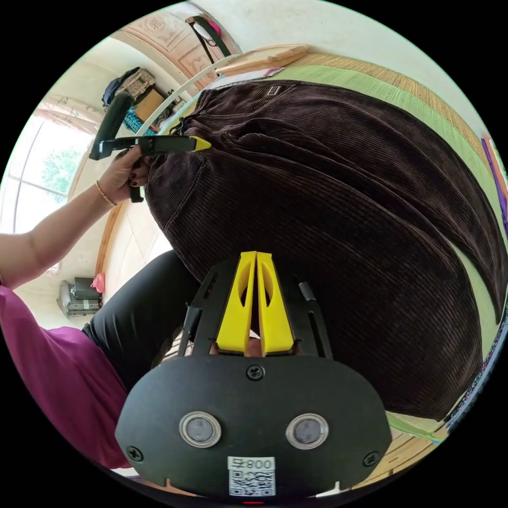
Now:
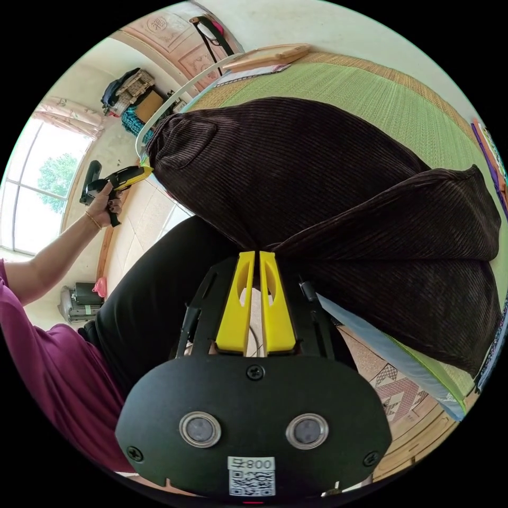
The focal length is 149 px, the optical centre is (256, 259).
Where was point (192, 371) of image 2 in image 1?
on the gripper
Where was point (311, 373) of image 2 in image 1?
on the gripper
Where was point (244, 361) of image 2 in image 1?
on the gripper
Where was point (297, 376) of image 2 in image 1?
on the gripper
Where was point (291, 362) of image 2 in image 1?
on the gripper
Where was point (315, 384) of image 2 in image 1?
on the gripper
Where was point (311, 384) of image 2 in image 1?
on the gripper
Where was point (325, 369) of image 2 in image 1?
on the gripper
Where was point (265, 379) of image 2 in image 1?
on the gripper
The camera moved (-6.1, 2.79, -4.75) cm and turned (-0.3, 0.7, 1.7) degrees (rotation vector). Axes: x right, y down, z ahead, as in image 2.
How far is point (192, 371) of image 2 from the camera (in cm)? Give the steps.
Same point in image 1: it moves with the camera, so can't triangulate
Depth: about 4.3 cm
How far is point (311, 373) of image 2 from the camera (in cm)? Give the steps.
Same point in image 1: it moves with the camera, so can't triangulate
Depth: about 4.4 cm
